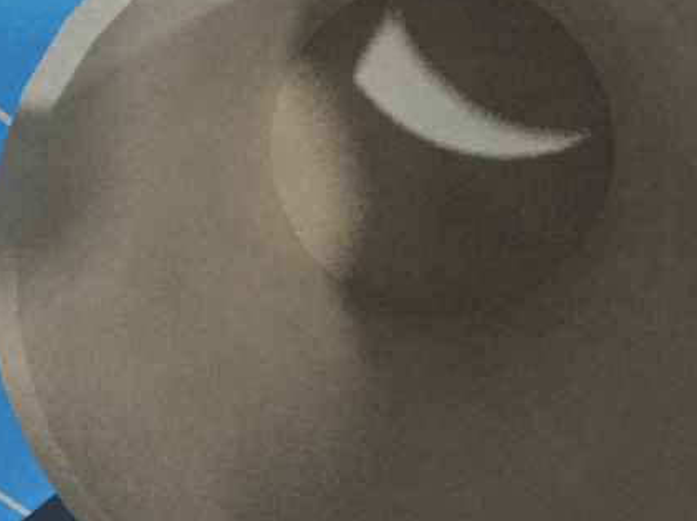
lateral correction for the point at 315,349 (m)	0.02 left
pre-approach TCP alignment for the point at 500,58 (m)	0.02 right and 0.05 up
axial distance tip to the mug at 441,229 (m)	0.08
forward gap from the fingertips along the tool axis to the point at 500,58 (m)	0.08
